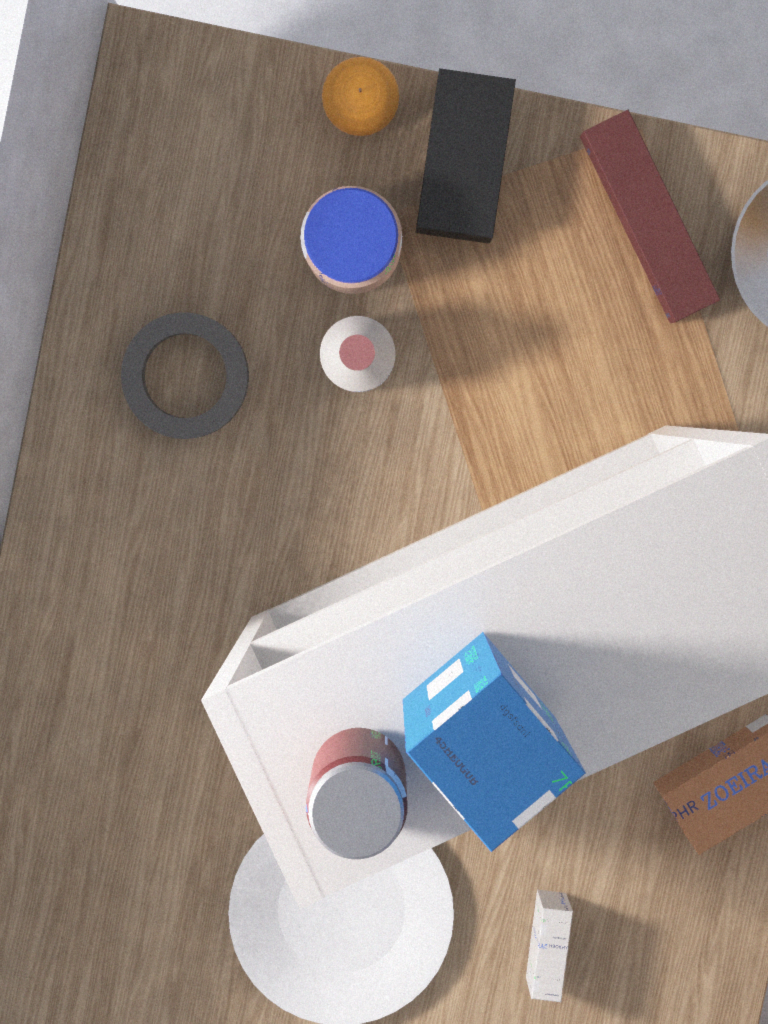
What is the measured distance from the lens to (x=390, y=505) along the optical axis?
1851 millimetres

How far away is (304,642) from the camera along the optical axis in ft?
5.207

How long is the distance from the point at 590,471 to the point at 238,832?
1.516 ft

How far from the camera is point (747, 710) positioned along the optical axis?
6.108 ft

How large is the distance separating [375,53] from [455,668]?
1.420 m

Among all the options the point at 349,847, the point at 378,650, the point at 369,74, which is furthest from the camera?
the point at 369,74

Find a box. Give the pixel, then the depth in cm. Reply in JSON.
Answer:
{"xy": [649, 216], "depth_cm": 179.9}

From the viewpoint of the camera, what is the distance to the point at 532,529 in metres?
1.583

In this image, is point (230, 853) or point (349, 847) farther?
point (230, 853)

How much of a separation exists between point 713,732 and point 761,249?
44.2 cm

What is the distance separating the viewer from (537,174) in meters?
1.834

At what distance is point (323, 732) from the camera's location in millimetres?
1339

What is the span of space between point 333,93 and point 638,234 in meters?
0.296

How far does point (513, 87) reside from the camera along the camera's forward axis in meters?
1.767

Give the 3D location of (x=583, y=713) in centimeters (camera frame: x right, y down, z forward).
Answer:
(13.1, 13.3, 133.8)

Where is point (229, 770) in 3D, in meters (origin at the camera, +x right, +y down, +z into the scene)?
(-0.142, 0.237, 1.864)

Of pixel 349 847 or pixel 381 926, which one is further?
pixel 381 926

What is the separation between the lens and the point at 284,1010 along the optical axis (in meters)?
1.876
